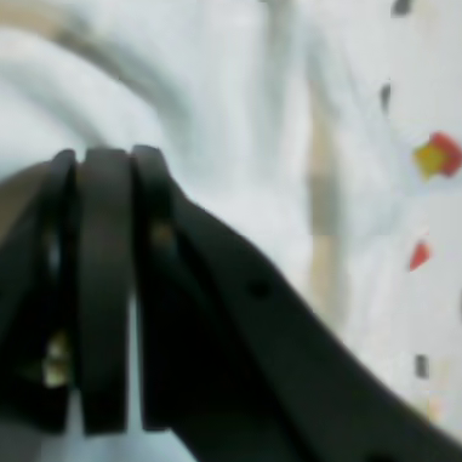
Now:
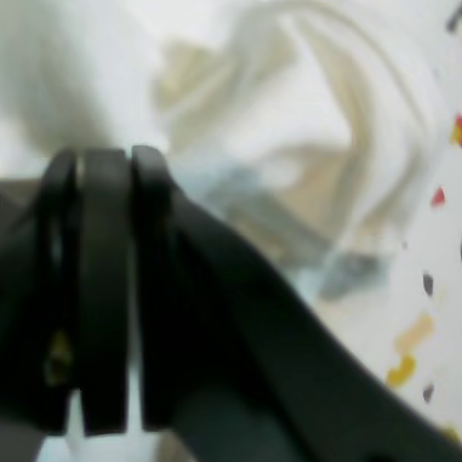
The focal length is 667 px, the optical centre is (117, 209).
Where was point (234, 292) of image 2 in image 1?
on the gripper
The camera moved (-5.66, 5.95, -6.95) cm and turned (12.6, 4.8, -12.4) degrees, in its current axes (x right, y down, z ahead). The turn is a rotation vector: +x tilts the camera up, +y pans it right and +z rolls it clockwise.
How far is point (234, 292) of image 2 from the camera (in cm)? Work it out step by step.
In image 1: it moves with the camera, so can't triangulate
Estimated depth: about 8.0 cm
